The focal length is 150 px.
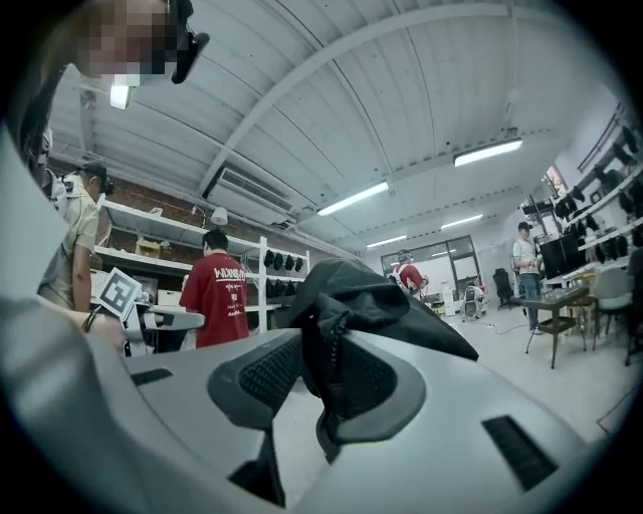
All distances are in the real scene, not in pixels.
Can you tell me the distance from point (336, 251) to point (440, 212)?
3206mm

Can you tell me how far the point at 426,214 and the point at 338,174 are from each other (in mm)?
2850

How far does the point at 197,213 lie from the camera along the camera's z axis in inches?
78.43

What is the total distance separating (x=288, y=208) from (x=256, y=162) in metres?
0.95

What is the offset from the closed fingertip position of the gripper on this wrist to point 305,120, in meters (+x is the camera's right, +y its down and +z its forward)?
(-0.159, -1.570, 1.272)

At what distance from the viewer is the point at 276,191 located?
2527 millimetres

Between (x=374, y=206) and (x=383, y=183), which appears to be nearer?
(x=383, y=183)

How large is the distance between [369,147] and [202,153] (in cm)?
225.7

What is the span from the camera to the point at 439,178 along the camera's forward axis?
2.24m

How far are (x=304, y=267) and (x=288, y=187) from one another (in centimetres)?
150.6

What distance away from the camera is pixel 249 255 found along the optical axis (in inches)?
99.37

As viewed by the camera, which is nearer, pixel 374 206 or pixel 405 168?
pixel 405 168

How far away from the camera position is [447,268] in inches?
175.29

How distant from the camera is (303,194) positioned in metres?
2.67

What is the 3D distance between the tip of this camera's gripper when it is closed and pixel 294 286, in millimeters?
2374

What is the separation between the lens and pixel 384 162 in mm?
2007

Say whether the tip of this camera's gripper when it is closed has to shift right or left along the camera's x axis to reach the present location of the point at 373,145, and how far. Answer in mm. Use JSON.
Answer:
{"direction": "right", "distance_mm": 712}

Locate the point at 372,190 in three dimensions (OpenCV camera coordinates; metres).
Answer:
(0.750, -0.956, 2.057)

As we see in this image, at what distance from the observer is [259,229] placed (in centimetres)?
299.7

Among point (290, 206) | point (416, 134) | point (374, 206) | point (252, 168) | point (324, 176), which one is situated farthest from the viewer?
point (374, 206)

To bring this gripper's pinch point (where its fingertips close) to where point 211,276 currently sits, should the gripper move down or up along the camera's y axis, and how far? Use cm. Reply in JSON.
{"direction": "down", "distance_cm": 8.2}

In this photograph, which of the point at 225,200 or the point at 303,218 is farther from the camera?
the point at 303,218

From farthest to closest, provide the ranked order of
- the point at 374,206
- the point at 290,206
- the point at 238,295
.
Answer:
the point at 374,206, the point at 290,206, the point at 238,295

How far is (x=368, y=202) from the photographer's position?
305.5 cm

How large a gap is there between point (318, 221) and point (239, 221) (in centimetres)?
184.8

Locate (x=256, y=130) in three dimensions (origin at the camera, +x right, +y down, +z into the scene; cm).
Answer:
(-74.3, -146.4, 139.6)

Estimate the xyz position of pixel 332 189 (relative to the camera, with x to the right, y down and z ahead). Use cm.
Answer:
(20.2, -119.0, 258.6)
